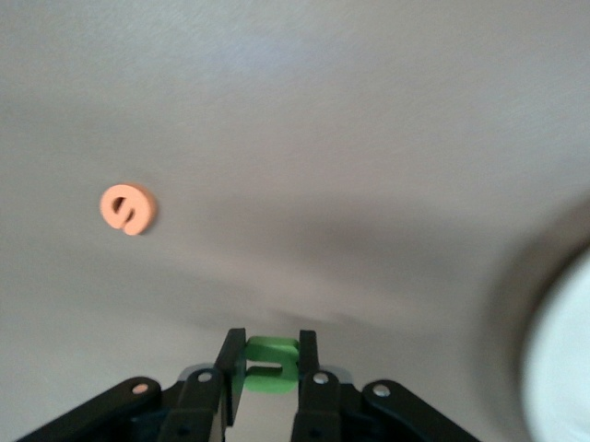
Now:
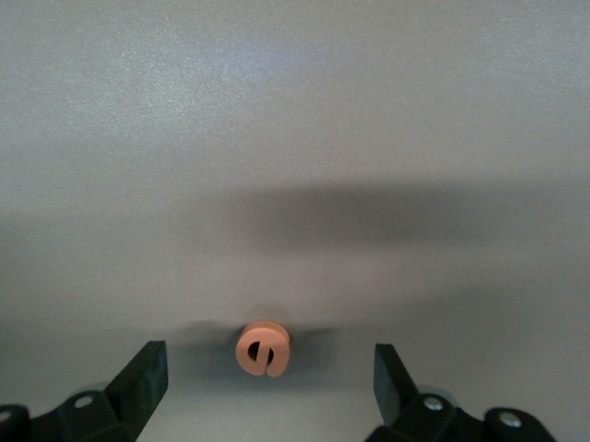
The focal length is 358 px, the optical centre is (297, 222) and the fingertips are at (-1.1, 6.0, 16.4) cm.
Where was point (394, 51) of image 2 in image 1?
out of view
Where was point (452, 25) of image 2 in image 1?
out of view
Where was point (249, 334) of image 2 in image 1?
[120, 188]
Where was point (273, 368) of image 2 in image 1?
[129, 227]
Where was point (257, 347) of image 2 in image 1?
[121, 201]
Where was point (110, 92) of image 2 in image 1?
out of view
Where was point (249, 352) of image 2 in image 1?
[113, 203]
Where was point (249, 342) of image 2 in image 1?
[117, 194]
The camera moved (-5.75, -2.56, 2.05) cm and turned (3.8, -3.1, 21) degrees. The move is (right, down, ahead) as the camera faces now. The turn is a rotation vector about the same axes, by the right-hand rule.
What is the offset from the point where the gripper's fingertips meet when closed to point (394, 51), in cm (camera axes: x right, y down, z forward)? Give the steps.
Same point in image 1: out of view, so can't triangulate
Estimated depth ~ 14.8 cm
Right of the camera = (x - centre x) * depth / focal length = (394 - 297) * 14.8 / 358 = 4.0 cm
Down from the camera = (y - centre y) * depth / focal length = (51 - 222) * 14.8 / 358 = -7.1 cm
Offset = (right, down, depth) - fingertips = (4.0, -7.1, 14.8) - (-1.1, 6.0, 16.4) = (5.1, -13.1, -1.6) cm
If I closed now, would that point be between the fingertips? no
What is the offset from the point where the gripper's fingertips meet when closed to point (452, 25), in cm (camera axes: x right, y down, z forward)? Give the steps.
Same point in image 1: out of view, so can't triangulate
Estimated depth ~ 14.5 cm
Right of the camera ~ 6.4 cm
Down from the camera ~ -8.1 cm
Offset = (right, down, depth) - fingertips = (6.4, -8.1, 14.5) - (-1.1, 6.0, 16.4) = (7.5, -14.1, -1.9) cm
If I closed now, would that point be between the fingertips? no
